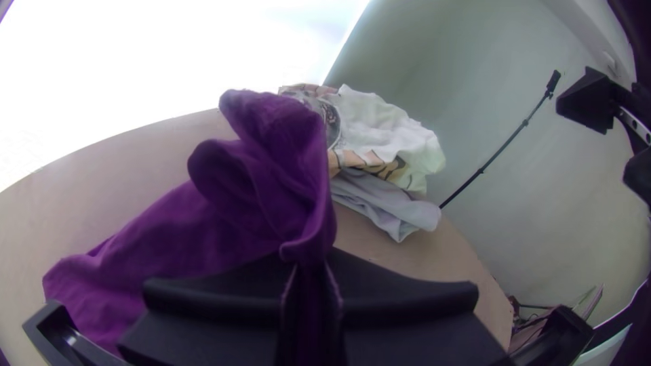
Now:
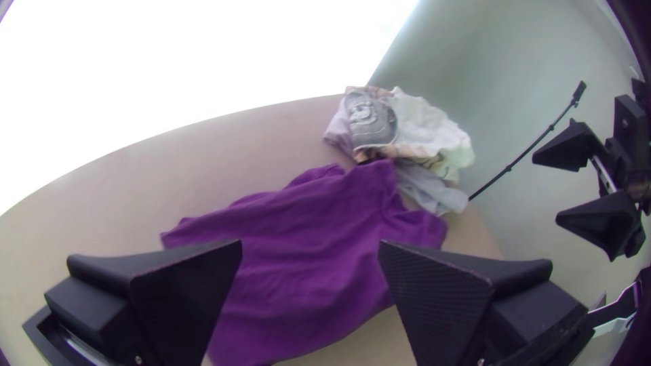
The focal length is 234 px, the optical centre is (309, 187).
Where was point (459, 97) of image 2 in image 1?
[423, 102]
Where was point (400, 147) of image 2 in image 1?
[342, 153]
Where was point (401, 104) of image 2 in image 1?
[347, 101]
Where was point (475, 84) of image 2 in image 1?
[440, 87]
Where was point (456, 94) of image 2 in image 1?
[419, 99]
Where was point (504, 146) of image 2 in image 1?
[474, 148]
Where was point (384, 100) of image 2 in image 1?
[325, 98]
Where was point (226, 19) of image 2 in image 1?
[151, 23]
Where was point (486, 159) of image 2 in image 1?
[456, 163]
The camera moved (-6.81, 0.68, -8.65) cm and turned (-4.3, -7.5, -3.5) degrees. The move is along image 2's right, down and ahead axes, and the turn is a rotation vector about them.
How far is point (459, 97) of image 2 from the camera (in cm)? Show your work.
Match in image 1: (423, 102)
Lens distortion: too large to triangulate
Depth by eye ~ 133.6 cm
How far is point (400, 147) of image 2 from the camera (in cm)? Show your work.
Match in image 1: (342, 153)
Lens distortion: too large to triangulate
Depth by eye ~ 35.7 cm
